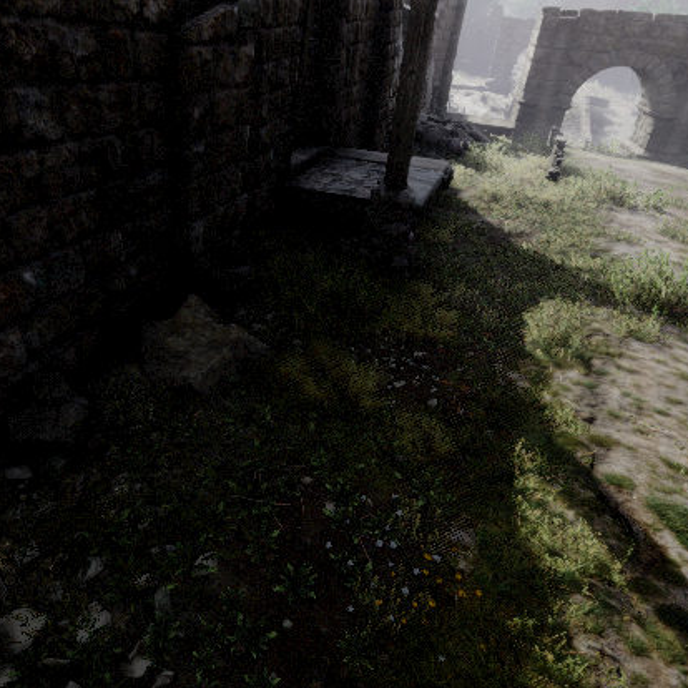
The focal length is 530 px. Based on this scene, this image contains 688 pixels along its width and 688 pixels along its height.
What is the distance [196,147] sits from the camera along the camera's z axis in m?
5.22

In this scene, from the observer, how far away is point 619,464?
470cm

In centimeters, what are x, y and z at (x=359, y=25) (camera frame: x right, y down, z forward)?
(29, -662, 1067)

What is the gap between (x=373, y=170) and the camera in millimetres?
10347

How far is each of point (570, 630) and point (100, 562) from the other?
2.92 meters

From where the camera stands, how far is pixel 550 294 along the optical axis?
24.3 ft

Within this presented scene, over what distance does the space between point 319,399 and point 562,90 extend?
24.2 meters

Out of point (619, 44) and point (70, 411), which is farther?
point (619, 44)

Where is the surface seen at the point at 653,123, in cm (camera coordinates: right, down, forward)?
(1339, -974, 2424)

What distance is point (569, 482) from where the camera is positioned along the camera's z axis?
4.33 meters

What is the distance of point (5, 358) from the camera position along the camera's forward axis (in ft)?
12.5

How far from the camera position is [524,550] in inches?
153

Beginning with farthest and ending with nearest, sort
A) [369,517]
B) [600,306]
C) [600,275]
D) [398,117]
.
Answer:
[600,275]
[600,306]
[398,117]
[369,517]

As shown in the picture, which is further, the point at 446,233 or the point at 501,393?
the point at 446,233

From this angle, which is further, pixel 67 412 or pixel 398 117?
pixel 398 117

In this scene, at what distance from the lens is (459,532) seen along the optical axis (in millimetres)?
4096

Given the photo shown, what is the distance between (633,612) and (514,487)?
103 cm

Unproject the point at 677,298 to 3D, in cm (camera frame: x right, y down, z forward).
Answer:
(409, -61, 709)

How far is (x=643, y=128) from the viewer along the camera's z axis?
82.9 ft

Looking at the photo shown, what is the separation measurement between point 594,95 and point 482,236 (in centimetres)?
5220

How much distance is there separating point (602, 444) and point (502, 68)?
54.7m

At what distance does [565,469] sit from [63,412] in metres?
4.08

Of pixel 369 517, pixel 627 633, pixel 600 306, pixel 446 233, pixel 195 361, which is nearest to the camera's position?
pixel 627 633
